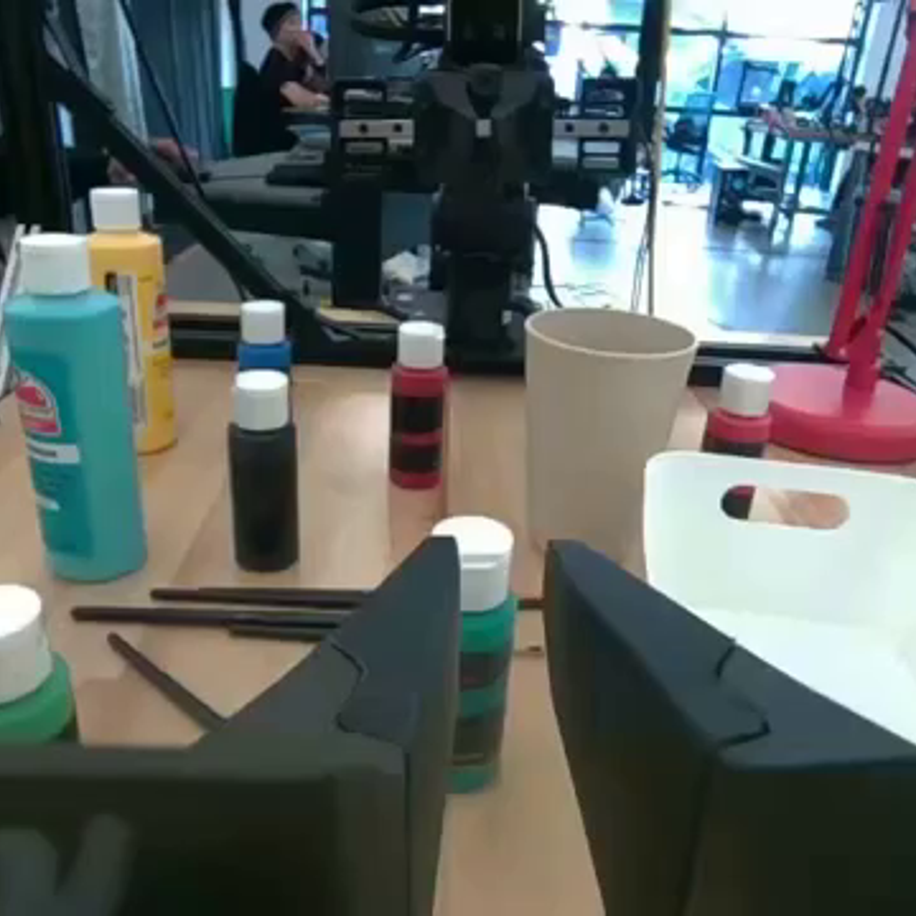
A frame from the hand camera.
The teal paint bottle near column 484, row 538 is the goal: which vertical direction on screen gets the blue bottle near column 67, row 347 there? Down
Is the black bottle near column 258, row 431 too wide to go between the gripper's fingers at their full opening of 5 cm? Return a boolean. False
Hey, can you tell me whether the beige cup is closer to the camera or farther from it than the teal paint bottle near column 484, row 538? Farther
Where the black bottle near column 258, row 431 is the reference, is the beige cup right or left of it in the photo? Right
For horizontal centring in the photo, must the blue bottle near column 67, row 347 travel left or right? Right
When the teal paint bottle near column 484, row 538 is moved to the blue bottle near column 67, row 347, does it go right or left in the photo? Left
